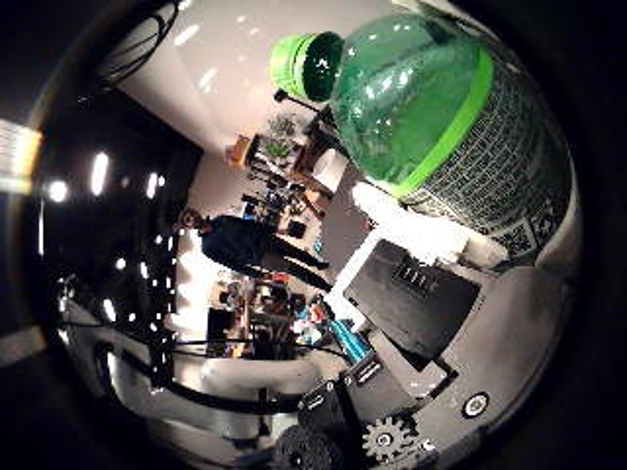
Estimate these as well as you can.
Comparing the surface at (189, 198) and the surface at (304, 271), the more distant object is the surface at (189, 198).
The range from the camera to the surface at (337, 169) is 1.1 m.
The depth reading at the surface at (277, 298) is 3.2 m.
